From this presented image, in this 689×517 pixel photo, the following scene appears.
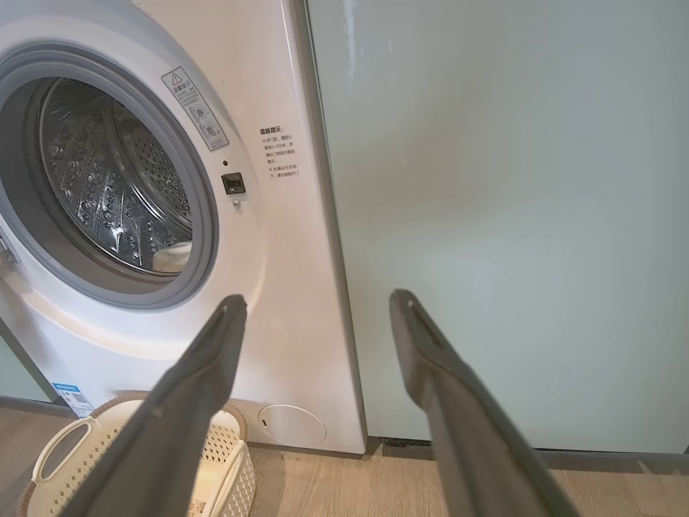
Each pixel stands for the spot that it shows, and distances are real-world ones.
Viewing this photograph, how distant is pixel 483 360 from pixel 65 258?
587 mm

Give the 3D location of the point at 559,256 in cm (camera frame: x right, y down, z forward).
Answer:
(20.4, -0.2, 34.7)

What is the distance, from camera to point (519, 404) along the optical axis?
1.494 ft

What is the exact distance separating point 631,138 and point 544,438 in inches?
15.45

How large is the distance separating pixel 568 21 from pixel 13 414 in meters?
1.235

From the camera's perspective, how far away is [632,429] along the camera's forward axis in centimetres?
45.5

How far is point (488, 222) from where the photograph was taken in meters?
0.337

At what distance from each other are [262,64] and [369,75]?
9.0cm

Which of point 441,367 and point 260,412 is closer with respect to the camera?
point 441,367

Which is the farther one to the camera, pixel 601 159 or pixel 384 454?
pixel 384 454

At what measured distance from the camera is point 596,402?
0.437 metres

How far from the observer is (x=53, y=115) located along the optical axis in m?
0.438

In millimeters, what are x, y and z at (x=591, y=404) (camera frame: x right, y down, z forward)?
(300, 178, 441)

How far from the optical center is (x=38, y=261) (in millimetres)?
468

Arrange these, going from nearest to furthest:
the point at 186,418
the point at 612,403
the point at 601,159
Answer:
the point at 186,418
the point at 601,159
the point at 612,403

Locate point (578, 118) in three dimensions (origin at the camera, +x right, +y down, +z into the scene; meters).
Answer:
(0.184, -0.110, 0.285)

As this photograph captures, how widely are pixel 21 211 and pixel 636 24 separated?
0.685m

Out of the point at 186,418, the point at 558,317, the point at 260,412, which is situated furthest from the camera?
the point at 260,412

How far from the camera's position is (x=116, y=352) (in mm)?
528

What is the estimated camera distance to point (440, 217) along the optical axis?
0.340 meters

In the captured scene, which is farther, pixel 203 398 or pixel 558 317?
pixel 558 317

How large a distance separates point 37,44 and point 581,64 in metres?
0.491

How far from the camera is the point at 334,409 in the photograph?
0.511 m
